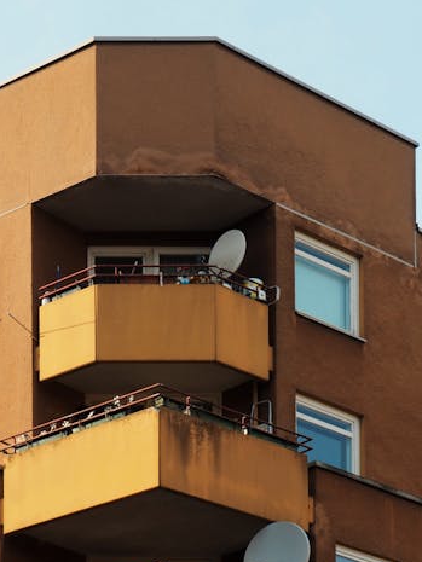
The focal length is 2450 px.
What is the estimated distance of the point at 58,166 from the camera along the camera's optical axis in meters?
36.9

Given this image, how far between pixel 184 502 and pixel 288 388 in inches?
128

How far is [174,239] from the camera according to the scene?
124 ft

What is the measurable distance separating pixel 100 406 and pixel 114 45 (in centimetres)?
567

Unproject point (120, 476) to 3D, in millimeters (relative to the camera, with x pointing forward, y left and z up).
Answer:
(34101, 1267, -2737)

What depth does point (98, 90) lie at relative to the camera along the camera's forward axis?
3685 cm

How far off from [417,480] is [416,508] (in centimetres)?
106

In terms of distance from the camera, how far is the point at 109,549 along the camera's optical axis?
3582 cm

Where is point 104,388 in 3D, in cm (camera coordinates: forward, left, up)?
(3662, 159, -161)

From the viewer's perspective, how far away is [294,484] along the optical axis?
117ft

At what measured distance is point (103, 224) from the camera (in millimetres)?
37563

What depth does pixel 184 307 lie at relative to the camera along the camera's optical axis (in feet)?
118

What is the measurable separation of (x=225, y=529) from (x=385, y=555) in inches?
115

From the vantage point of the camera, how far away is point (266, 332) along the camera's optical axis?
36548 mm

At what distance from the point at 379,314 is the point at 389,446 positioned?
2135mm

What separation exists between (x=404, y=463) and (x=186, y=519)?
4991 mm

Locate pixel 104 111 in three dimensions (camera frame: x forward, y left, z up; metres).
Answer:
(36.74, 1.59, 2.53)

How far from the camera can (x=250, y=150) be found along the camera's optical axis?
37.2m
